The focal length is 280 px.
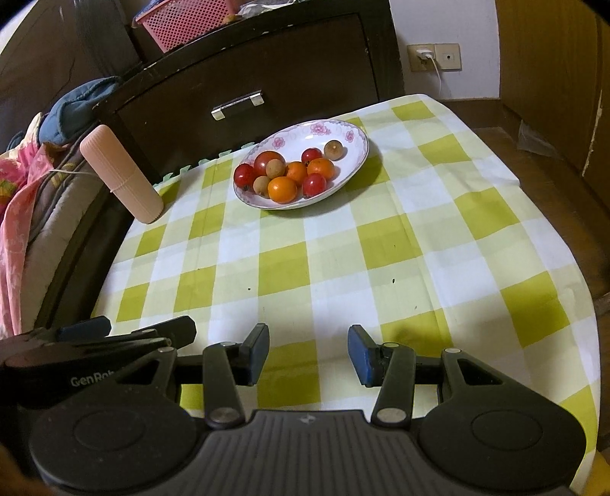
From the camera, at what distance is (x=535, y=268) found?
0.657ft

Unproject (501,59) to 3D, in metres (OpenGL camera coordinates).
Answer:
(0.616, 0.654, -0.555)

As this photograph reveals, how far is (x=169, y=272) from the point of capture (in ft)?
1.155

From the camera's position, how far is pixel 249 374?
9.4cm

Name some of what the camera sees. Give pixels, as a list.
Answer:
- pink mesh basket (187, 21)

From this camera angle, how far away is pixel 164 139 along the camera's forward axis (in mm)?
458

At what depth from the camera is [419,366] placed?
87 mm

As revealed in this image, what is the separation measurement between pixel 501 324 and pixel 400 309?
92 millimetres

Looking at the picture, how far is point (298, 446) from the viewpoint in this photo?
4.8 centimetres

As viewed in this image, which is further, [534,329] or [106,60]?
[106,60]

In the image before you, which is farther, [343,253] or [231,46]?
[231,46]

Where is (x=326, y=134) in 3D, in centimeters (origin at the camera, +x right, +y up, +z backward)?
(3.0, 19.5, -38.8)

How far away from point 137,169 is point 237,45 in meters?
0.251

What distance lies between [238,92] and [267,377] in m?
0.423

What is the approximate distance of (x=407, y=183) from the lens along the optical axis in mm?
310

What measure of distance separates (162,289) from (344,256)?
0.774 ft

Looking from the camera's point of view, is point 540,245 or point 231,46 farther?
point 231,46

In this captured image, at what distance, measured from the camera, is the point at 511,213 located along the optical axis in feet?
0.771
